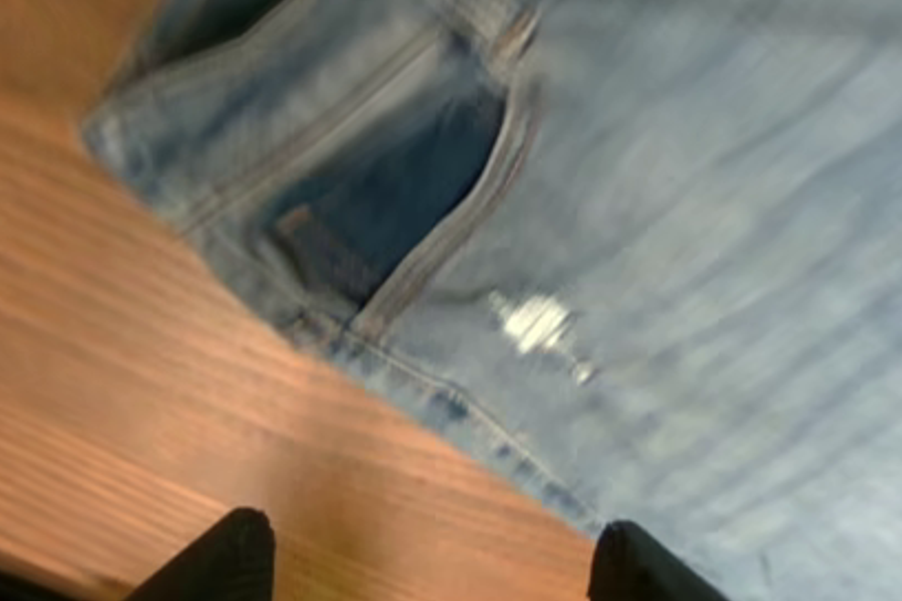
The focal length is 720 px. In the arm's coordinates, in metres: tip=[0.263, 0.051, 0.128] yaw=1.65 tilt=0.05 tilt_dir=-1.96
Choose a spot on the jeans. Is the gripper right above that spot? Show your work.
Jeans: pixel (659, 166)
Where the gripper would land: (456, 217)
Gap right in the picture ≈ 0.059 m
Gap up in the picture ≈ 0.017 m
Picture right, in the arm's axes = (cos(yaw), sin(yaw)) = (cos(1.65), sin(1.65)) = (-0.079, 0.997)
Picture up, in the arm's axes = (-sin(yaw), cos(yaw)) = (-0.997, -0.079)
Move = gap right * picture right + gap up * picture up = 0.059 * (-0.079, 0.997) + 0.017 * (-0.997, -0.079) = (-0.022, 0.057) m
New position = tip + move = (0.263, 0.051) + (-0.022, 0.057) = (0.241, 0.108) m
Distance to move = sqrt((-0.022)^2 + 0.057^2) = 0.061 m
Lined up (within 0.02 m)? 0.061 >= 0.02, so no
